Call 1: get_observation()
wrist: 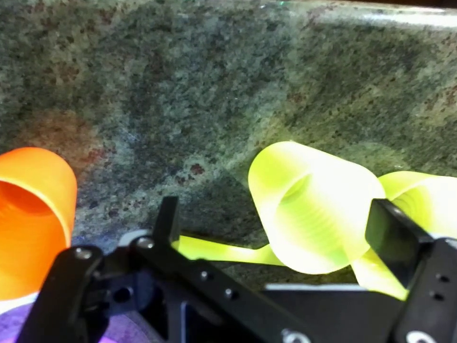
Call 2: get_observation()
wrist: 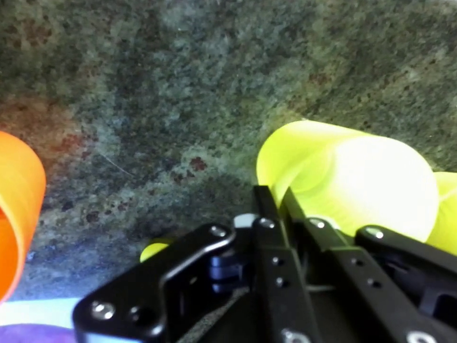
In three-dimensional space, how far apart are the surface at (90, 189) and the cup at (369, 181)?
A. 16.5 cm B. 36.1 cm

A

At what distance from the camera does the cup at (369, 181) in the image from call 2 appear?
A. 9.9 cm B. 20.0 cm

B

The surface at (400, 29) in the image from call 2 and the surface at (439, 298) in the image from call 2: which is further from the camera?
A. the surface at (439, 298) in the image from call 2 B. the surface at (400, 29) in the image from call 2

B

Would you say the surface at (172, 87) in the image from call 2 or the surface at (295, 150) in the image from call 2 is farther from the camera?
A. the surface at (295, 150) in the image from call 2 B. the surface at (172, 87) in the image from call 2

B

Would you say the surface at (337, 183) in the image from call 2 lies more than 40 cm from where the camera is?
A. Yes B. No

B

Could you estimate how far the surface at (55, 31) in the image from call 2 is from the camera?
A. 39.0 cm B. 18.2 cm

B

